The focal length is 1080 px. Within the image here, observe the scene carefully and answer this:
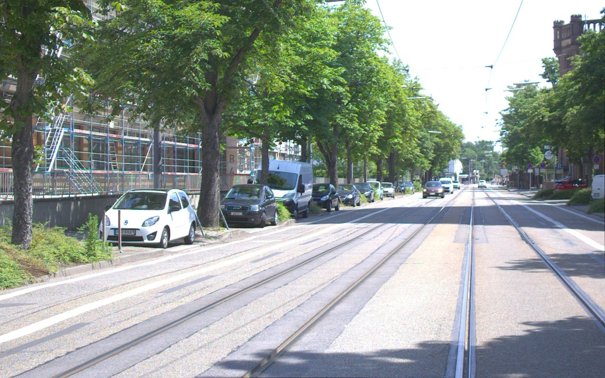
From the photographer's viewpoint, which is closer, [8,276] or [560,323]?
[560,323]

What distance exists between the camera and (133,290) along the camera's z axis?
15402 millimetres

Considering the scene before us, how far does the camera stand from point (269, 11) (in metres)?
30.7

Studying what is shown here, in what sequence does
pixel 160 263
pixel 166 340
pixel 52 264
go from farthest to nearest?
1. pixel 160 263
2. pixel 52 264
3. pixel 166 340

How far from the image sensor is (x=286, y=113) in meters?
45.0

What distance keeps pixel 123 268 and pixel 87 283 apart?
3088mm

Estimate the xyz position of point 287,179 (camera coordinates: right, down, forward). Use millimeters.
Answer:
(-571, -259, 46479)

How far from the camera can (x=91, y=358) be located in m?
9.35

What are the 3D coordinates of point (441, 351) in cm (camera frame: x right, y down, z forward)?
(125, 147, 958)

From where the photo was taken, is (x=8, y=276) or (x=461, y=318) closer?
(x=461, y=318)

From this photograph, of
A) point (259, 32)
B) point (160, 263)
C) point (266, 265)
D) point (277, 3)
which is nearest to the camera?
point (266, 265)

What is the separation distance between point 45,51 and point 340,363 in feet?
40.7

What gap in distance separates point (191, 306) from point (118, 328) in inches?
77.5

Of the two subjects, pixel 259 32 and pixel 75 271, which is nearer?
pixel 75 271

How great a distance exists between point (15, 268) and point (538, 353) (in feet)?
33.5

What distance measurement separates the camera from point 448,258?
21.0 m

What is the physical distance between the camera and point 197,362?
9.17 metres

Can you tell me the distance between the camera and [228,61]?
3203cm

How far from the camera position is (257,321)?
11720 mm

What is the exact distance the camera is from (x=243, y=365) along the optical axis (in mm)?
8927

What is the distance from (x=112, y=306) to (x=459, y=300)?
437 centimetres

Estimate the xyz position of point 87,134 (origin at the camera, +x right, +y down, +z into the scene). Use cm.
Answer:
(-1167, -273, 5927)

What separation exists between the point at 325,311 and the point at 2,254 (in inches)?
275
